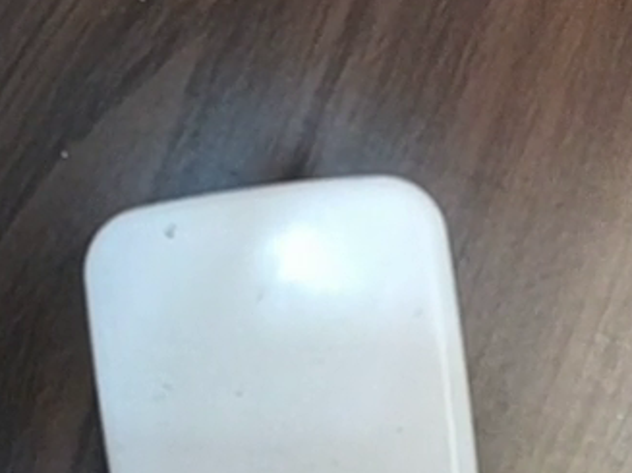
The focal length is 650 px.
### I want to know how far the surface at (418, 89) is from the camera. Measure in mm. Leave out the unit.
113

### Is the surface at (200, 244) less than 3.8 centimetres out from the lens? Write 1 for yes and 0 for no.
0

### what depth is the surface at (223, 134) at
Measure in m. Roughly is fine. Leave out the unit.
0.11

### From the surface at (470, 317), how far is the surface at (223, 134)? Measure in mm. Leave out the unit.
53

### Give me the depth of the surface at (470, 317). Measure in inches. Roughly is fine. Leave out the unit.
4

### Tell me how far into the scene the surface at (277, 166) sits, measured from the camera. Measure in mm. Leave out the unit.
110

